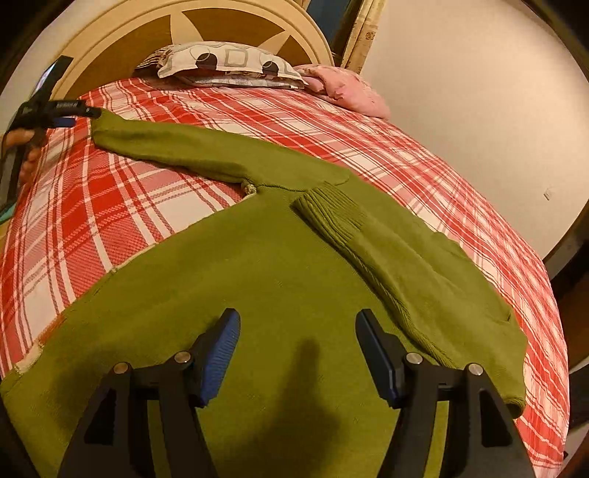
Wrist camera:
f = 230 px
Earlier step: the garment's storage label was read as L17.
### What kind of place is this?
It is a bedroom, with a bed seen up close.

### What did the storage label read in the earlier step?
The storage label read L17.

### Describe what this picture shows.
A green long-sleeved garment is spread out on a bed with red and white bedding, with pillows near the headboard and dark gripper fingers in view.

### Which of these is closer to the viewer: the sweater at (239,294) or the point at (285,125)?
The sweater at (239,294)

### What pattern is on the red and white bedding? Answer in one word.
Plaid

### Find the distance between the point at (315,239) and the camera.
19.7 centimetres

